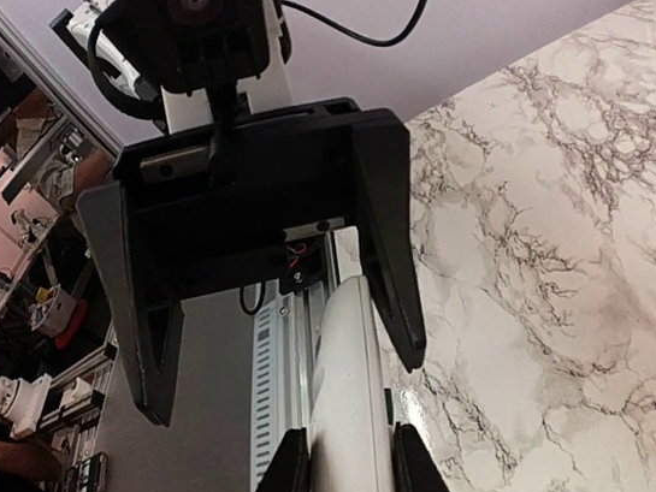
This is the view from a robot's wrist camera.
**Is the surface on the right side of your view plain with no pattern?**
No, it has dark marble-like veins running across it.

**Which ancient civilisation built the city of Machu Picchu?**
The Inca built Machu Picchu in the 15th century.

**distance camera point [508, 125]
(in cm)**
The camera is 49.3 cm from point [508, 125].

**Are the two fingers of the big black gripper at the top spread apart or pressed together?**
They are spread apart, with a wide gap between them.

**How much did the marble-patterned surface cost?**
I can't tell its price from the photo.

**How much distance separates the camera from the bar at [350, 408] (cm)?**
Around 9.1 cm.

